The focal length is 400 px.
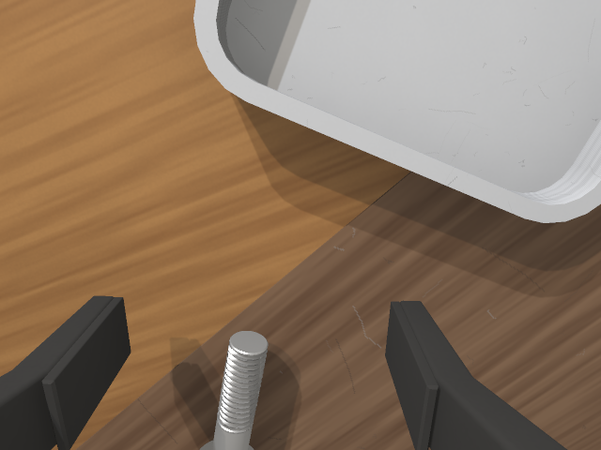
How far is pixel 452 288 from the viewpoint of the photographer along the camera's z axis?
127 millimetres

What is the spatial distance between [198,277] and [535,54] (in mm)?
113

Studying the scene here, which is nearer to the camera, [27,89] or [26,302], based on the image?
[27,89]

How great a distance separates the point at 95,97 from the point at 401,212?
0.301 ft

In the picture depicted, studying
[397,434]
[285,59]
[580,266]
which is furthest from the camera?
[397,434]

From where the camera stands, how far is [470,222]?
12.0cm

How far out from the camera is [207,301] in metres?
0.13

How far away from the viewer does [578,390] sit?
140mm

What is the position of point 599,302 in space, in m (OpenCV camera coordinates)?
(0.097, 0.025, 0.129)

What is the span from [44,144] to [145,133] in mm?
29

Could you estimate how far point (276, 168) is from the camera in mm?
115

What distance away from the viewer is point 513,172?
112 millimetres

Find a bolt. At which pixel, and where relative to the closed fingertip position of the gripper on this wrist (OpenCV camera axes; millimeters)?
(239, 392), offset (-6, 21, 8)

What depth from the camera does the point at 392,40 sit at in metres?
0.10

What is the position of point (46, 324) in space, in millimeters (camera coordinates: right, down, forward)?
(-83, 33, 131)

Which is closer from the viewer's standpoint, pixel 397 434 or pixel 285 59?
pixel 285 59

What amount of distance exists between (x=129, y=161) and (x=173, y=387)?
7.8cm

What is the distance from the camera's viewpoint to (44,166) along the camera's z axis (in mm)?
114
